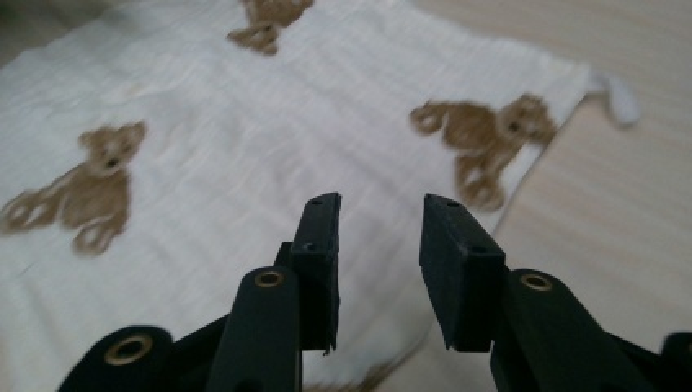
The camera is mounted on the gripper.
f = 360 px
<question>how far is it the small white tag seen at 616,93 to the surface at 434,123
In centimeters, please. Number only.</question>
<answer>10.1</answer>
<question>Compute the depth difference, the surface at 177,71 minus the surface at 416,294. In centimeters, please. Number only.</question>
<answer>7.9</answer>
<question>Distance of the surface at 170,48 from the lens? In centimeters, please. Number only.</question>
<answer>23.7</answer>
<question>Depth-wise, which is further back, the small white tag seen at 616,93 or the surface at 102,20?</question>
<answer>surface at 102,20</answer>
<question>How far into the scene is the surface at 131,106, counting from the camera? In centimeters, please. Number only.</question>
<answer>21.2</answer>
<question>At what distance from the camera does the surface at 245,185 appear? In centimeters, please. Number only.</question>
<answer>17.8</answer>
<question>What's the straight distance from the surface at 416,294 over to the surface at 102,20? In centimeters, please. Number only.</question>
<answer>29.3</answer>
